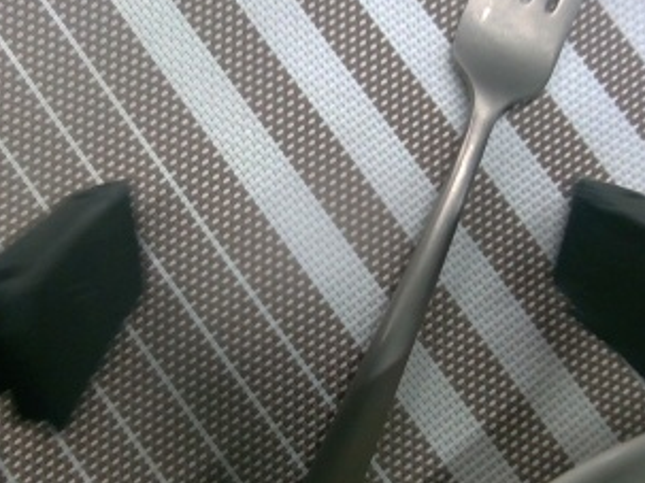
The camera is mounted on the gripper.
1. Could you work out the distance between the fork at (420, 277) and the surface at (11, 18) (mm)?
104mm
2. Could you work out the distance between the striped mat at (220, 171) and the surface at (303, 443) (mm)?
60mm
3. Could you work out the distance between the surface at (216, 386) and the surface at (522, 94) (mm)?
90mm
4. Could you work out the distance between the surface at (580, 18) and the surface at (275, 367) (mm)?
104mm
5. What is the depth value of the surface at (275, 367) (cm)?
9.7cm
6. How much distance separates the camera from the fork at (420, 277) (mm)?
94mm
